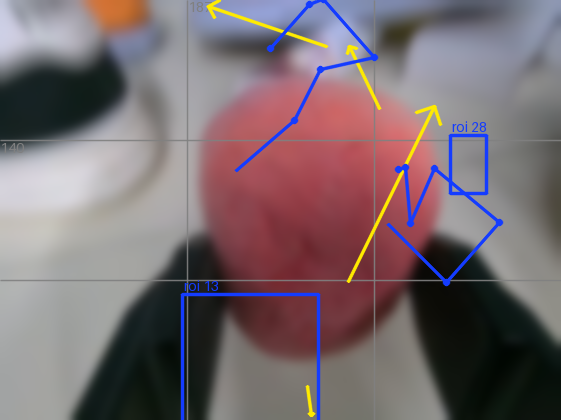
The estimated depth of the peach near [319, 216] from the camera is 2.8 inches.
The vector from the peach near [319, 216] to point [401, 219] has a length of 0.7 inches.
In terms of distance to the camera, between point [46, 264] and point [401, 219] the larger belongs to point [46, 264].
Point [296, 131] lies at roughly 2.9 inches from the camera.
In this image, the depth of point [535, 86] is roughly 10.0 inches.
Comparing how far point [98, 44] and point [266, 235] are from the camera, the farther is point [98, 44].
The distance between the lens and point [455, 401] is 2.8 inches.
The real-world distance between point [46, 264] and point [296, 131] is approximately 6.5 inches.
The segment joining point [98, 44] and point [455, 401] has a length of 8.1 inches.
